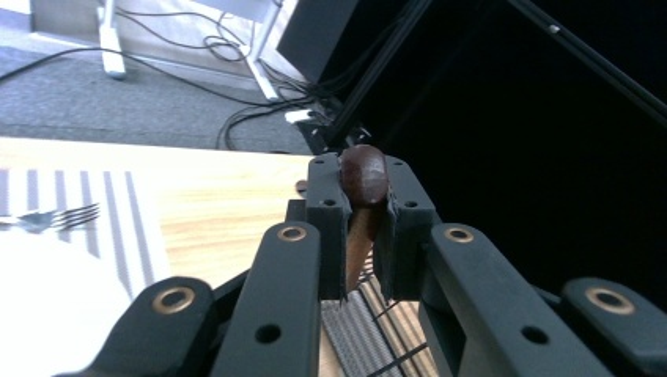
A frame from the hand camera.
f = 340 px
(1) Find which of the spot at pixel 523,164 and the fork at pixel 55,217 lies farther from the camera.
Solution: the spot at pixel 523,164
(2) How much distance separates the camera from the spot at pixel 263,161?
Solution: ~579 millimeters
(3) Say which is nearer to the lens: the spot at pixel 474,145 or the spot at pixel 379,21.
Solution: the spot at pixel 474,145
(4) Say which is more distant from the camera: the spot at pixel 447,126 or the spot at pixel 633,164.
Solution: the spot at pixel 447,126
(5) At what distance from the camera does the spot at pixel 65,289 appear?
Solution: ~291 millimeters
